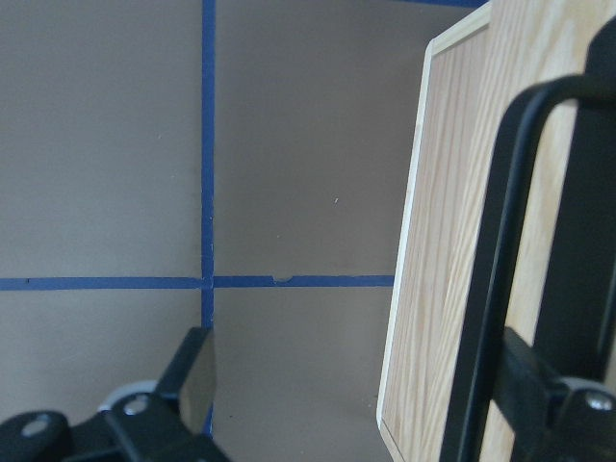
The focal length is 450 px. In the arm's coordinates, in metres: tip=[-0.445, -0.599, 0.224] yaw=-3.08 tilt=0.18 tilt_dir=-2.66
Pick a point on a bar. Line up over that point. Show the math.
Bar: at (491, 289)
Where the gripper would land: (291, 241)
Error right in the picture ≈ 0.035 m
Error up in the picture ≈ 0.025 m, ignoring height (the point only appears below the landing spot because of the viewpoint)
Picture right, in the arm's axes = (cos(yaw), sin(yaw)) = (cos(-3.08), sin(-3.08)) = (-0.998, -0.062)
Picture up, in the arm's axes = (-sin(yaw), cos(yaw)) = (0.062, -0.998)
Move = error right × picture right + error up × picture up = 0.035 × (-0.998, -0.062) + 0.025 × (0.062, -0.998) = (-0.033, -0.027) m
Goal = tip + move = (-0.445, -0.599) + (-0.033, -0.027) = (-0.478, -0.626) m
Distance to move = √((-0.033)² + (-0.027)²) = 0.043 m
Already lined up (within 0.02 m)? 0.043 ≥ 0.02, so no
